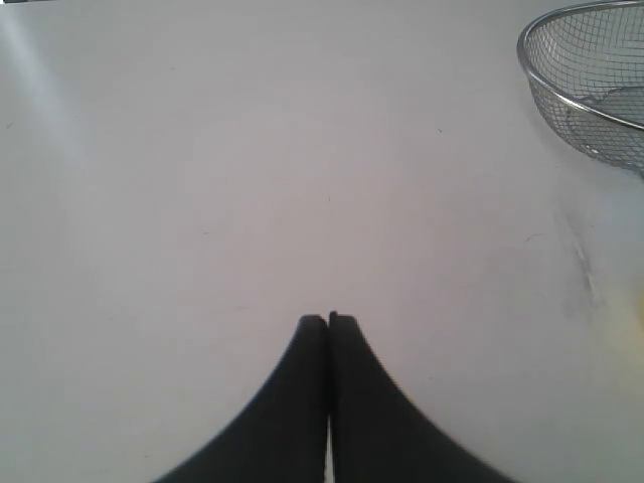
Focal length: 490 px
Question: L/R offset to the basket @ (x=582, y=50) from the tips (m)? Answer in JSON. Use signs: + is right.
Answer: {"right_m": 0.219}

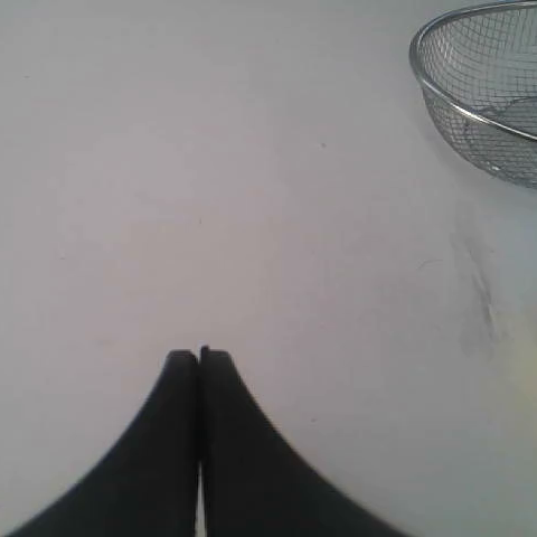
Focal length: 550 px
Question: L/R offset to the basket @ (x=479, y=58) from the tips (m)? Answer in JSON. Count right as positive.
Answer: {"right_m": 0.217}

